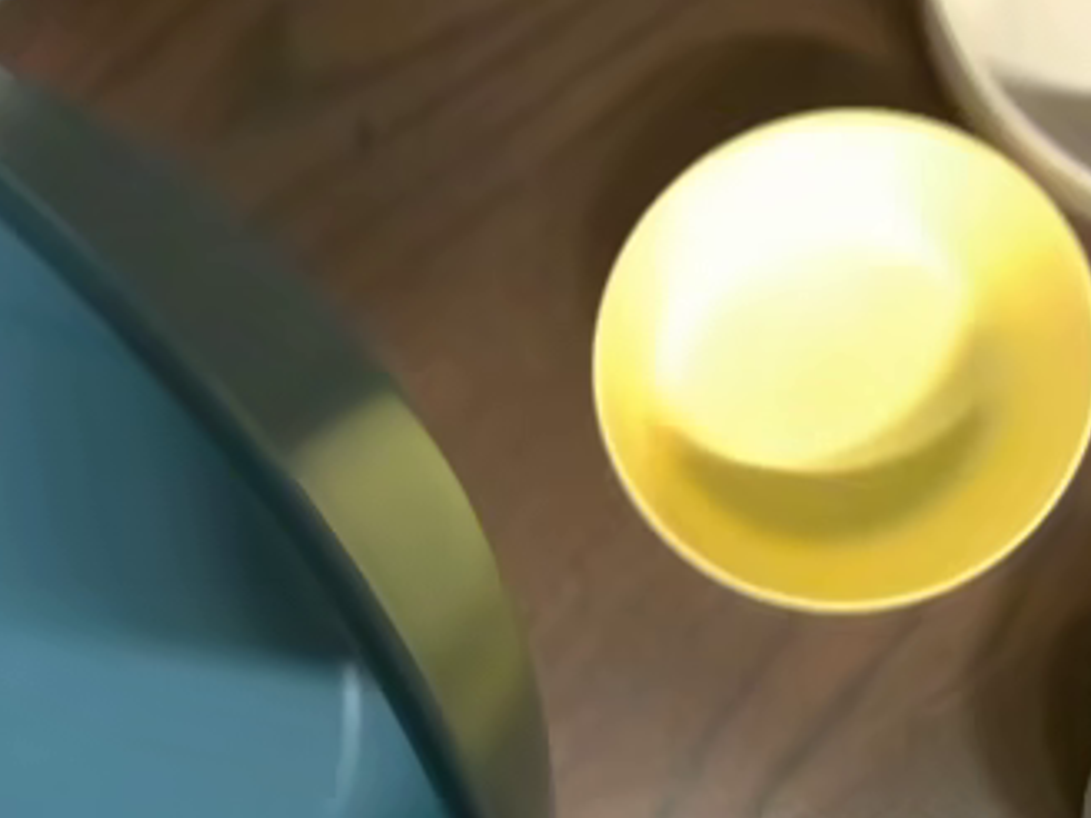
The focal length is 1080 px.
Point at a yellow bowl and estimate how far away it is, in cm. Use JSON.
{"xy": [849, 334], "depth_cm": 30.0}
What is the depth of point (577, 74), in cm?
31.2
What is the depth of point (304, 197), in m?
0.326
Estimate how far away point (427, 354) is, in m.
0.322
